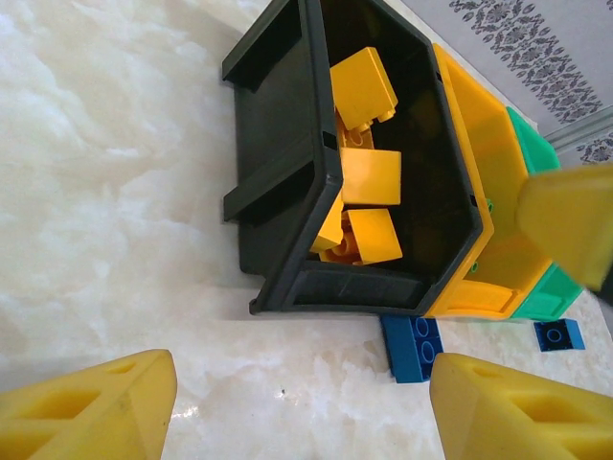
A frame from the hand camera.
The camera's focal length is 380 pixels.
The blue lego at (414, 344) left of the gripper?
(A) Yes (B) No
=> (B)
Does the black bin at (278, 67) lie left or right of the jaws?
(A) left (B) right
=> (A)
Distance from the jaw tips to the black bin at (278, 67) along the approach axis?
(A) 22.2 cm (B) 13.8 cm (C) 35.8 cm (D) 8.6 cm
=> (B)
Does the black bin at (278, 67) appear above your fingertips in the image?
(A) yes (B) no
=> (A)
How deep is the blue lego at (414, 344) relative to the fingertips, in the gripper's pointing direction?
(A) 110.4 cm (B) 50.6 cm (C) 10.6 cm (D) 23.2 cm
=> (C)
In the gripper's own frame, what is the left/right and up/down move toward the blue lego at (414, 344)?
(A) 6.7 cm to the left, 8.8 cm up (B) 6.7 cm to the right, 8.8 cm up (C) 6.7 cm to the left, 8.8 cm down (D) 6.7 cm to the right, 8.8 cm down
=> (D)
